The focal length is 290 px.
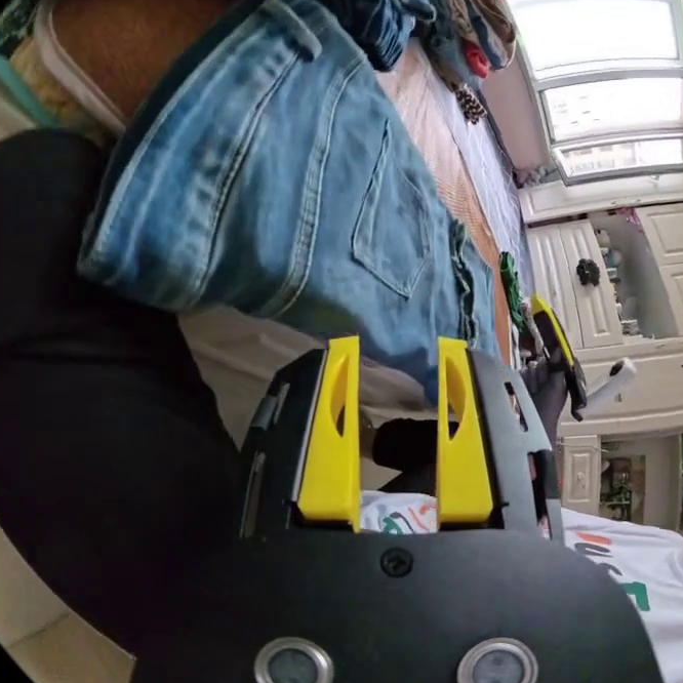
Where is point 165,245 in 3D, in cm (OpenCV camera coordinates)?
(-11.2, -5.8, 16.0)

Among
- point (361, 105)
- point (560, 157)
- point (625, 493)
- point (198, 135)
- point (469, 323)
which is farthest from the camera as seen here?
point (560, 157)

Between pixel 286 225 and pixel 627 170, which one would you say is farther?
pixel 627 170

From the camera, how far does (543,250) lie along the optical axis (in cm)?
249.8

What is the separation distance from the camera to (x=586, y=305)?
2025 millimetres

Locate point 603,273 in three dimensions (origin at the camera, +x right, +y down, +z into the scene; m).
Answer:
(2.493, -0.682, 1.979)

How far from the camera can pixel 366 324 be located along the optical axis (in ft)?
1.07

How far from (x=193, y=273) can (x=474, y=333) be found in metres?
0.64

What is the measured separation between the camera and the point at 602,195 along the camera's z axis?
2073 millimetres

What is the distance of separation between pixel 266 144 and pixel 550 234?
135.01 inches

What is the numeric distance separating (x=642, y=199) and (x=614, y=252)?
753mm

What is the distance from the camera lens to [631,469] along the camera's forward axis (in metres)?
1.81

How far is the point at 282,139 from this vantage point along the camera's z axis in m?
0.21

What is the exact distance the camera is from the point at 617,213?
1.98 metres

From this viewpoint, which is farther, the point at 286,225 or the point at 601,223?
the point at 601,223

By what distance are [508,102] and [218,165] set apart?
381.9 cm

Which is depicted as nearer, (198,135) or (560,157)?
(198,135)

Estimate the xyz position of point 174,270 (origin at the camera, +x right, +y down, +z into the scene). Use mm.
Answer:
(-108, -44, 170)

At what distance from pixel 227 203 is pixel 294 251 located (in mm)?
65

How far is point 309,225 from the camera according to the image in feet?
0.78

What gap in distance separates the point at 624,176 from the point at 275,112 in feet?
13.15

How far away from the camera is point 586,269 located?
6.709 ft

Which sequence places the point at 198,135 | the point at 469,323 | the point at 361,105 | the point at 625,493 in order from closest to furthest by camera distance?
the point at 198,135 < the point at 361,105 < the point at 469,323 < the point at 625,493
